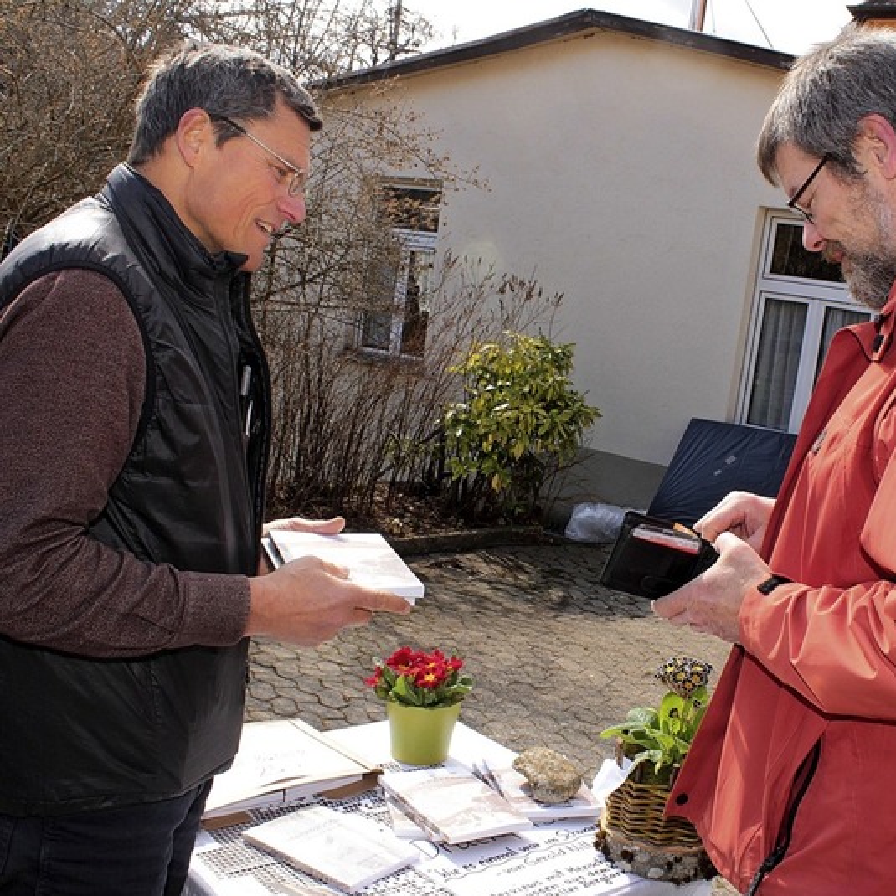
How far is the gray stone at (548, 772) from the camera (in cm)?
248.4
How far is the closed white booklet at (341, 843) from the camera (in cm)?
211.5
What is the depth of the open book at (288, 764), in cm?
237.5
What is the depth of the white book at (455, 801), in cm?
233.2
